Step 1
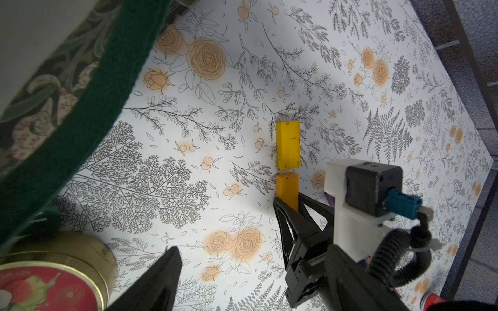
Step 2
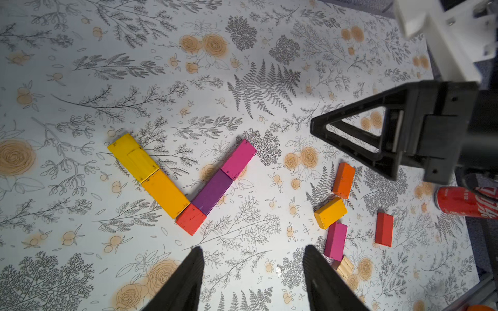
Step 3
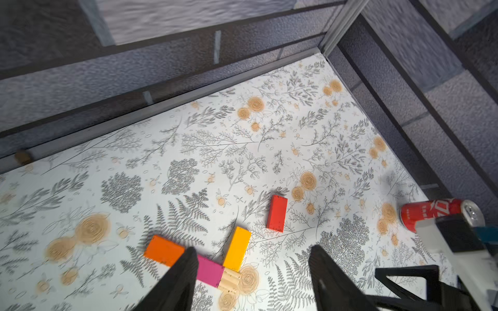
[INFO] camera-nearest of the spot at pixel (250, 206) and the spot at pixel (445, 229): the spot at pixel (445, 229)
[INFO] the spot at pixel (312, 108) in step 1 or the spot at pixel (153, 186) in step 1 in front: the spot at pixel (153, 186) in step 1
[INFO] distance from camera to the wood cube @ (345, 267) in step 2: 31.6 centimeters
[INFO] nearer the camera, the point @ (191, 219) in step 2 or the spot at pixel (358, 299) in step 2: the spot at pixel (358, 299) in step 2
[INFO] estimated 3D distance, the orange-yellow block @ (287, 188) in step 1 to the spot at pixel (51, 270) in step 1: 22.4 centimeters
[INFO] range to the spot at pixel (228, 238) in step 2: 26.8 centimeters
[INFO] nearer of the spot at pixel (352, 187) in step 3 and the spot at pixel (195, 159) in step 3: the spot at pixel (195, 159) in step 3
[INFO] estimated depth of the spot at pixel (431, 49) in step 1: 34.9 centimeters
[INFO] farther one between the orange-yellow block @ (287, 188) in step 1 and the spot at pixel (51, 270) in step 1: the orange-yellow block @ (287, 188) in step 1
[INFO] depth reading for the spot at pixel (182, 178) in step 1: 19.4 centimeters
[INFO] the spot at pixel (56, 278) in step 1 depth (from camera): 13.0 centimeters
